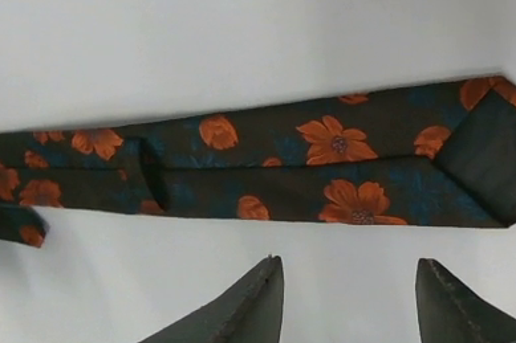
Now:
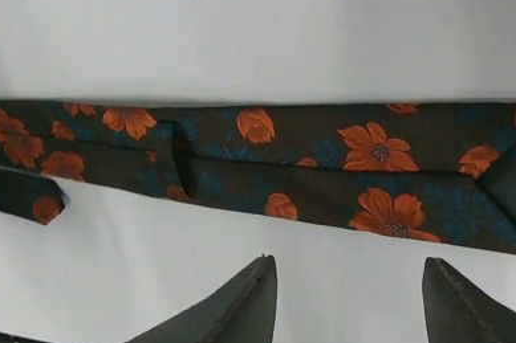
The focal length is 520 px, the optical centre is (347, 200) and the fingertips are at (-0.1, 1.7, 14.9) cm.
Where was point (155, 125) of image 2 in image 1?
[123, 143]
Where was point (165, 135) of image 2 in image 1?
[132, 152]
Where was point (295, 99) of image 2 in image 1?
[251, 103]
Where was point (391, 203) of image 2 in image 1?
[356, 192]
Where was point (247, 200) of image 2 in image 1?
[219, 206]
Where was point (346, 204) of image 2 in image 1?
[313, 198]
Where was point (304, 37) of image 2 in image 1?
[252, 42]
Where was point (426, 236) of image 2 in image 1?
[392, 220]
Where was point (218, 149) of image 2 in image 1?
[186, 160]
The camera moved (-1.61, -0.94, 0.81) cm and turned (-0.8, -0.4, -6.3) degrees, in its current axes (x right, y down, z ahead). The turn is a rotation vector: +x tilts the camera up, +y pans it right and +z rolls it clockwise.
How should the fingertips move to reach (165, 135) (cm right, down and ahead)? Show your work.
In image 1: (132, 152)
Lens distortion: small
Without the rotation = (132, 152) rotated by (0.8, 0.4, 6.3) degrees = (143, 122)
Disparity in x = 143 - 165 = -22 px
Pixels from centre = 143 - 347 = -204 px
Depth = (focal length * move right - pixels from centre * move ahead) / disparity = (520 * (-1.61) - (-204) * 0.81) / (-22) = (-837.2 - (-165.24)) / (-22) = -671.96 / (-22) = 30.5 cm
Right of the camera = (x - centre x) * depth / focal length = (165 - 347) * 30.5 / 520 = -10.7 cm
Down from the camera = (y - centre y) * depth / focal length = (135 - 200) * 30.5 / 520 = -3.8 cm
From the fingertips = (right, down, depth) - fingertips = (-10.7, -3.8, 30.5) - (-0.1, 1.7, 14.9) = (-10.6, -5.5, 15.6) cm
Would the fingertips close on that exact spot? no
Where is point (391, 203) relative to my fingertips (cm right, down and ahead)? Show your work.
In image 1: (356, 192)
Lens distortion: small
Without the rotation = (356, 192) rotated by (0.8, 0.4, 6.3) degrees = (361, 186)
Disparity in x = 361 - 391 = -30 px
Pixels from centre = 361 - 347 = 14 px
Depth = (focal length * move right - pixels from centre * move ahead) / disparity = (520 * (-1.61) - 14 * 0.81) / (-30) = (-837.2 - 11.34) / (-30) = -848.54 / (-30) = 28.3 cm
Right of the camera = (x - centre x) * depth / focal length = (391 - 347) * 28.3 / 520 = 2.4 cm
Down from the camera = (y - centre y) * depth / focal length = (203 - 200) * 28.3 / 520 = 0.2 cm
From the fingertips = (right, down, depth) - fingertips = (2.4, 0.2, 28.3) - (-0.1, 1.7, 14.9) = (2.5, -1.5, 13.4) cm
Would the fingertips close on that exact spot? no
